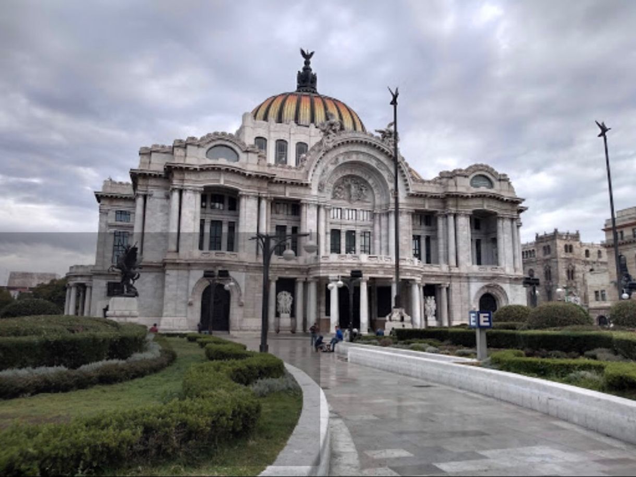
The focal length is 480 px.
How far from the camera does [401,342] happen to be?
26019 millimetres

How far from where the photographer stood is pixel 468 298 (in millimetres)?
52166

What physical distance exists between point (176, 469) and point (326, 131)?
4678 cm

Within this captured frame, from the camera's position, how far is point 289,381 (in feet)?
39.1

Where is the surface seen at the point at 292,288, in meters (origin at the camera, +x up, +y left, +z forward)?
(-5.06, 2.56, 48.84)

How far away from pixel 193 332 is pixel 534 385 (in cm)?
3171

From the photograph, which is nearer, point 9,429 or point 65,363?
point 9,429

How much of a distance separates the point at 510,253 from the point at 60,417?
53841 millimetres

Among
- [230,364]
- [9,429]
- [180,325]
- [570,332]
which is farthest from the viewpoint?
[180,325]

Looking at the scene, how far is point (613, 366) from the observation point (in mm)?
10574

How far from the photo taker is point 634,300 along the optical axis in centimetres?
2174

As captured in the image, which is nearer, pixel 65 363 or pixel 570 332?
pixel 65 363

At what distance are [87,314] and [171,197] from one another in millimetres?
18602

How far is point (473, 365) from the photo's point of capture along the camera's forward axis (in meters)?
14.7

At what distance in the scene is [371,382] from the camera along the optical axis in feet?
51.2

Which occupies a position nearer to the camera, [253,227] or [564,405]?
[564,405]

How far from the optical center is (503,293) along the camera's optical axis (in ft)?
175

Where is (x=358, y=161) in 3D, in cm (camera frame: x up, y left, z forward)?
(824, -437, 5128)

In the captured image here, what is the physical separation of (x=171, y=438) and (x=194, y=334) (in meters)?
24.3

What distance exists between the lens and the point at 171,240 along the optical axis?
1721 inches

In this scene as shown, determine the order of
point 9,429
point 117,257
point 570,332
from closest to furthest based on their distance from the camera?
point 9,429 < point 570,332 < point 117,257

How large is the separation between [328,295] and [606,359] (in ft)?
110

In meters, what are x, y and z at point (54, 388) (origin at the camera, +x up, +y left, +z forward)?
(-3.61, 6.32, 11.47)
